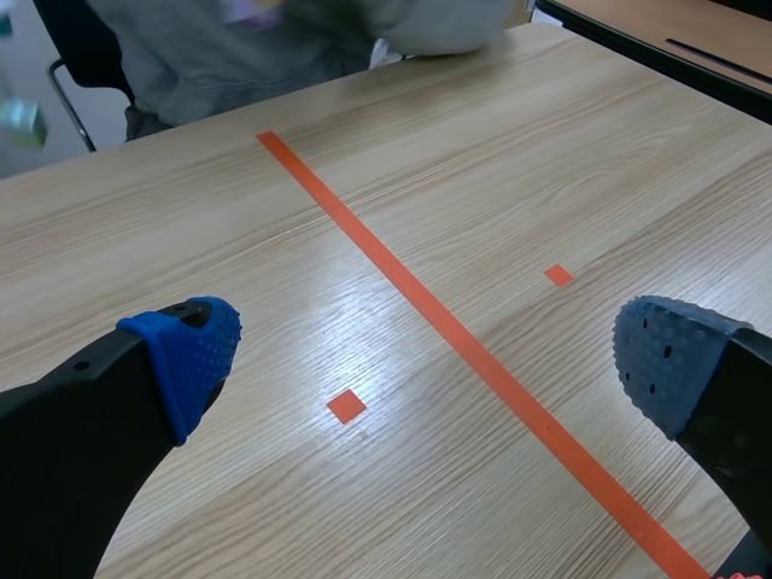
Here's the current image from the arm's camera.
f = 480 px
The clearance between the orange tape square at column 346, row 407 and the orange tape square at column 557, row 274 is 18.5 cm.
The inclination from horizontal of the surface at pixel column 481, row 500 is 0°.
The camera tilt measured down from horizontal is 52°.
